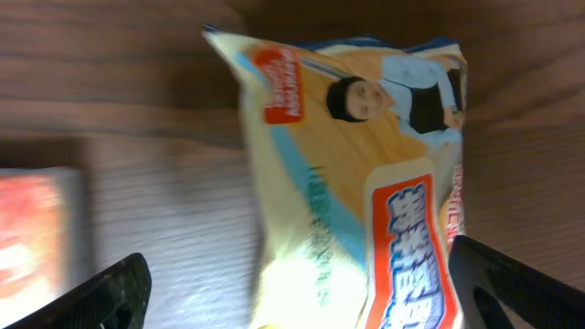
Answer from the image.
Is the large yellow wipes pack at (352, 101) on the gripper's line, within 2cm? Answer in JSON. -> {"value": false}
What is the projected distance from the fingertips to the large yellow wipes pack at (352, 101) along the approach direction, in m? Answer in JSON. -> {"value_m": 0.035}
